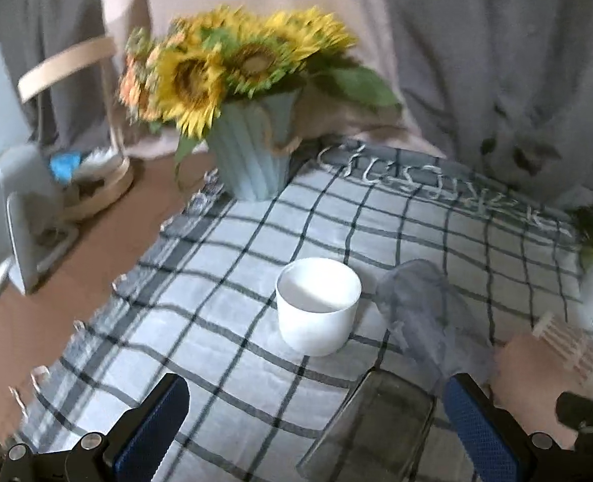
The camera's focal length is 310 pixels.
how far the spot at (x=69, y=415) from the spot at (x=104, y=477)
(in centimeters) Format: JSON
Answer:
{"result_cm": 26}
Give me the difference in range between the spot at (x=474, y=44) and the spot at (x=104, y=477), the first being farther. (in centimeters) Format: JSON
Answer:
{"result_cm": 23}
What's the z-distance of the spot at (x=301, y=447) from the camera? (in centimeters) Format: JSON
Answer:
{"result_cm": 20}
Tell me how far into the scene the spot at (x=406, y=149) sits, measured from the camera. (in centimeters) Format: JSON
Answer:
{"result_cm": 46}
